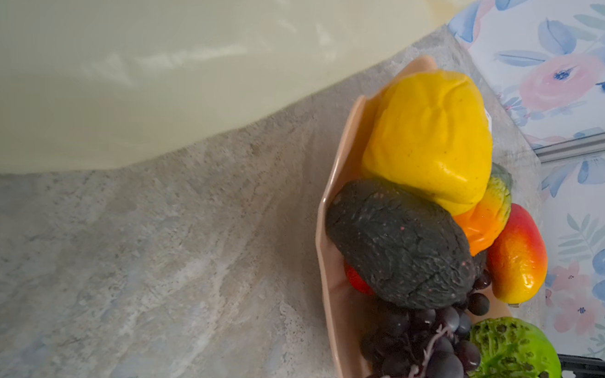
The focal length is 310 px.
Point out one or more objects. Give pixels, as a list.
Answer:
- pink scalloped plate [335, 300]

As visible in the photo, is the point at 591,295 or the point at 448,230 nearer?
the point at 448,230

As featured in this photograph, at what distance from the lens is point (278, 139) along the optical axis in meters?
0.206

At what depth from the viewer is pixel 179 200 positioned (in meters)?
0.163

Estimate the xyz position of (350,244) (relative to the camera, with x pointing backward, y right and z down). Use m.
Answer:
(-0.151, 0.025, 0.026)

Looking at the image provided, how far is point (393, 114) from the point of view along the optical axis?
0.515 ft

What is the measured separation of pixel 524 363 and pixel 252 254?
0.187 m

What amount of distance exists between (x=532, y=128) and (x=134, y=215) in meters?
0.757

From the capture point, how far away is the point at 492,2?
1.323 ft

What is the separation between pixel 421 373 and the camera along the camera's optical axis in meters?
0.141

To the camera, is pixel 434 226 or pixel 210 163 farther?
pixel 210 163

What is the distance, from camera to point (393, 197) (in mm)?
147

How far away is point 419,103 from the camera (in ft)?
0.502

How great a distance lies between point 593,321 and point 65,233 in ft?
2.762

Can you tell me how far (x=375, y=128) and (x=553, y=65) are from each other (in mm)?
504

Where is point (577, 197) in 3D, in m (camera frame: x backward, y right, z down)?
(-0.629, 0.625, 0.016)

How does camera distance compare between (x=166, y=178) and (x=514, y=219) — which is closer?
(x=166, y=178)

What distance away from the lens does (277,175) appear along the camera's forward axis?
201 millimetres
